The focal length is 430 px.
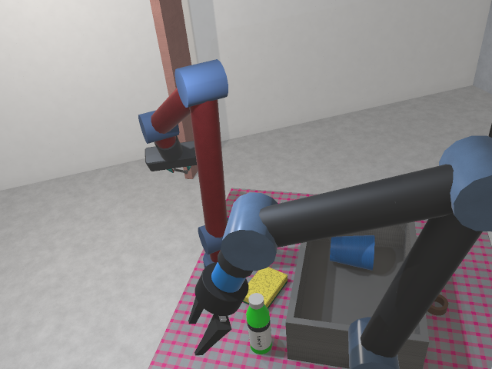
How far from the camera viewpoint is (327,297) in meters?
1.029

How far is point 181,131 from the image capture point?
8.705 feet

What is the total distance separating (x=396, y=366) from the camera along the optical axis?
67.3 cm

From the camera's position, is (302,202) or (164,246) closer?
(302,202)

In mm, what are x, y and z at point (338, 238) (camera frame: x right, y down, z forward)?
(230, 135, 1080)

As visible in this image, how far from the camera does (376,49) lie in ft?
10.561

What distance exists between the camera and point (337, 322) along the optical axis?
3.178ft

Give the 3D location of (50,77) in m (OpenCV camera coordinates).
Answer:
(-1.195, -0.655, 2.655)

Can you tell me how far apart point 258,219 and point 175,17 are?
2.110m

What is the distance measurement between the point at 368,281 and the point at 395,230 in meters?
0.155

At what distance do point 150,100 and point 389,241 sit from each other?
85.52 inches

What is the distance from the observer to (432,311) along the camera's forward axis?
3.164 feet

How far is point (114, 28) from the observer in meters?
2.617

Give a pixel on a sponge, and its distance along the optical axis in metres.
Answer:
(267, 285), 1.045 metres

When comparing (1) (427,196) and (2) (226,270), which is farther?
(2) (226,270)

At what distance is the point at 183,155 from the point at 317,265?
457 mm

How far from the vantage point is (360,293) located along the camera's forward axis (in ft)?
3.379

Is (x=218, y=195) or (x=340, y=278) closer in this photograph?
(x=218, y=195)
